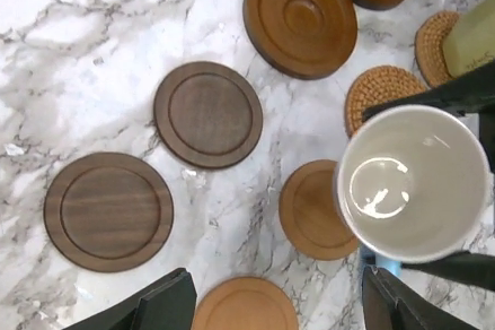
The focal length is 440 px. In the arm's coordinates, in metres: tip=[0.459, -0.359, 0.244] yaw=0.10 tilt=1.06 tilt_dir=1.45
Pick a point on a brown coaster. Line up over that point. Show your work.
Brown coaster: at (107, 205)
Spot straight below the gripper: (184, 282)
Error right in the image ≈ -0.060 m
Error up in the image ≈ 0.056 m
Image right, in the arm's axes = (cos(yaw), sin(yaw)) = (cos(0.10), sin(0.10)) = (0.995, 0.100)
Image up, in the arm's axes = (-sin(yaw), cos(yaw)) = (-0.100, 0.995)
Move = error right * image right + error up * image up = -0.060 * (0.995, 0.100) + 0.056 * (-0.100, 0.995) = (-0.065, 0.050) m
New position = tip + move = (0.459, -0.359) + (-0.065, 0.050) = (0.394, -0.309) m
Distance to move = sqrt((-0.065)^2 + 0.050^2) = 0.082 m
Lined up to begin with (within 0.02 m)? 0.082 >= 0.02, so no
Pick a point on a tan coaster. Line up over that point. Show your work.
Tan coaster: at (380, 85)
Spot straight below the gripper: (184, 282)
Error right in the image ≈ 0.177 m
Error up in the image ≈ 0.190 m
Image right, in the arm's axes = (cos(yaw), sin(yaw)) = (cos(0.10), sin(0.10)) = (0.995, 0.100)
Image up, in the arm's axes = (-sin(yaw), cos(yaw)) = (-0.100, 0.995)
Move = error right * image right + error up * image up = 0.177 * (0.995, 0.100) + 0.190 * (-0.100, 0.995) = (0.157, 0.207) m
New position = tip + move = (0.459, -0.359) + (0.157, 0.207) = (0.616, -0.152) m
Distance to move = sqrt(0.157^2 + 0.207^2) = 0.260 m
Lined up to begin with (within 0.02 m)? 0.260 >= 0.02, so no
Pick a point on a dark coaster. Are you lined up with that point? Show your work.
Dark coaster: at (300, 20)
Spot straight below the gripper: (184, 282)
Error right in the image ≈ 0.092 m
Error up in the image ≈ 0.235 m
Image right, in the arm's axes = (cos(yaw), sin(yaw)) = (cos(0.10), sin(0.10)) = (0.995, 0.100)
Image up, in the arm's axes = (-sin(yaw), cos(yaw)) = (-0.100, 0.995)
Move = error right * image right + error up * image up = 0.092 * (0.995, 0.100) + 0.235 * (-0.100, 0.995) = (0.068, 0.243) m
New position = tip + move = (0.459, -0.359) + (0.068, 0.243) = (0.527, -0.116) m
Distance to move = sqrt(0.068^2 + 0.243^2) = 0.252 m
Lined up (within 0.02 m)? 0.252 >= 0.02, so no
